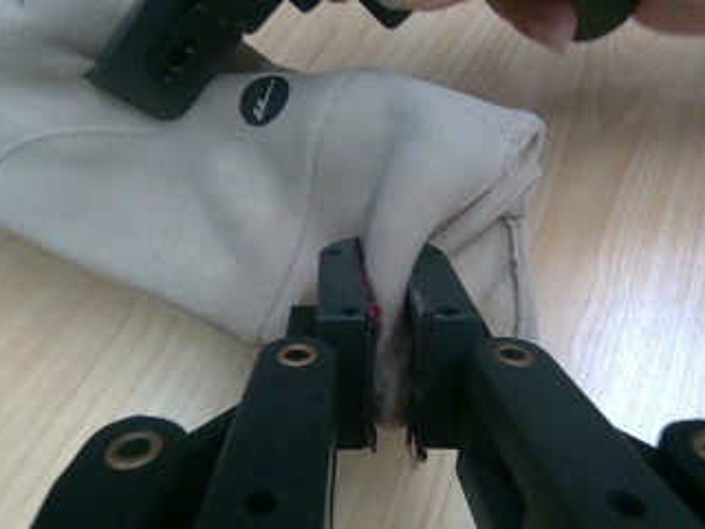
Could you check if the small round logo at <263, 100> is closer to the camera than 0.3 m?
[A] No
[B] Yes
[B] Yes
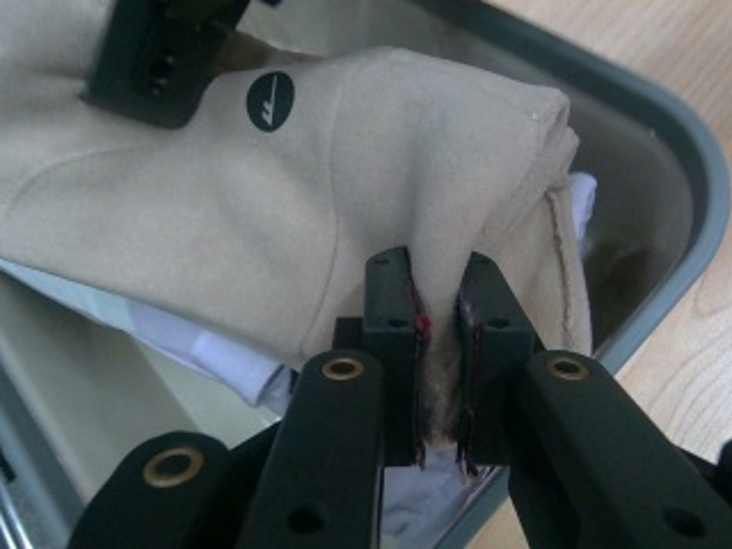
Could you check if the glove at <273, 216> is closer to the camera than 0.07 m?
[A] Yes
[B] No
[B] No
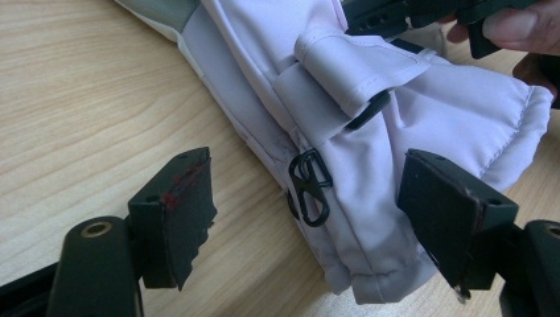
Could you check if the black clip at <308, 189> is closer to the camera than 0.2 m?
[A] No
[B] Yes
[B] Yes
